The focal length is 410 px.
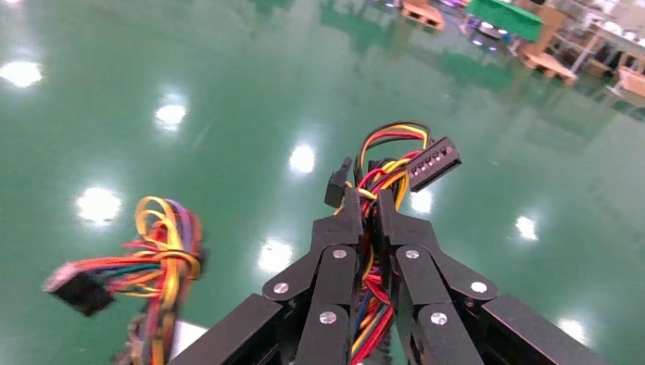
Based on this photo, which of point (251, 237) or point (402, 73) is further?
point (402, 73)

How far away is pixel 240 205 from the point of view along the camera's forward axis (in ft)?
5.703

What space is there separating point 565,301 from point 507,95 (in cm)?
258.3

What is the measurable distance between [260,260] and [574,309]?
1572 millimetres

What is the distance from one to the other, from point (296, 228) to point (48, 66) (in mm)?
1459

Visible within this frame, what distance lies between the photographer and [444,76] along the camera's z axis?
12.402 feet

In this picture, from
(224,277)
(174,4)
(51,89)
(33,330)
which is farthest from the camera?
(174,4)

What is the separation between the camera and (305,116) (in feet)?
8.080

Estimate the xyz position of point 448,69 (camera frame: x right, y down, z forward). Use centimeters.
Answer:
(124.3, -111.1, 396.6)

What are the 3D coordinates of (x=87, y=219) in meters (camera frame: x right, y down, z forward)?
(-0.818, 0.129, 1.441)

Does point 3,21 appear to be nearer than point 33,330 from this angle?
No

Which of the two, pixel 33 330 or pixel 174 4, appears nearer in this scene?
pixel 33 330

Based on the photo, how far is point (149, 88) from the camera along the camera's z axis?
2161 mm

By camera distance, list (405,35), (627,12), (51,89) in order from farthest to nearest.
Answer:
(627,12) > (405,35) > (51,89)

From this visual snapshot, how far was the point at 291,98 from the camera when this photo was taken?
2.565 m

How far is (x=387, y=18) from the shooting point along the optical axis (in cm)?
456.8

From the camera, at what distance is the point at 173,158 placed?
182.4cm

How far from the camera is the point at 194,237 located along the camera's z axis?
1.064ft

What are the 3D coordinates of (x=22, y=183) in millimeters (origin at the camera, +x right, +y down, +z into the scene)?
(-1057, 6, 1471)

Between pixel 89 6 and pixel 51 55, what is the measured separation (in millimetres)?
689

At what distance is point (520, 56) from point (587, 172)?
2686 millimetres

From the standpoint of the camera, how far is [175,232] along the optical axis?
12.42 inches

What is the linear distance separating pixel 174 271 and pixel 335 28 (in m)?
3.824
